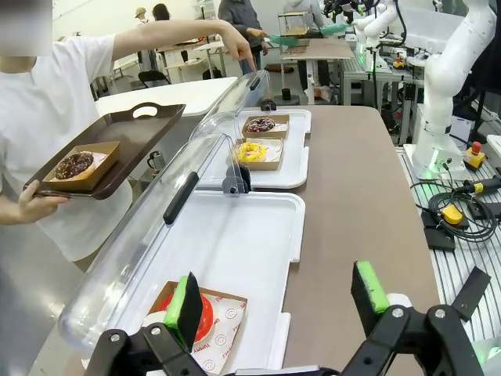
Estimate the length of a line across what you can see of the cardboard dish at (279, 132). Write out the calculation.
True span ≈ 14.9 cm
Edge pixels: (243, 126), (288, 126)
Span in the image = 288 - 243 = 45 px
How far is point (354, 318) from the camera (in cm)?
38.4
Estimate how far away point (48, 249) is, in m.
1.882
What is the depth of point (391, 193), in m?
0.596
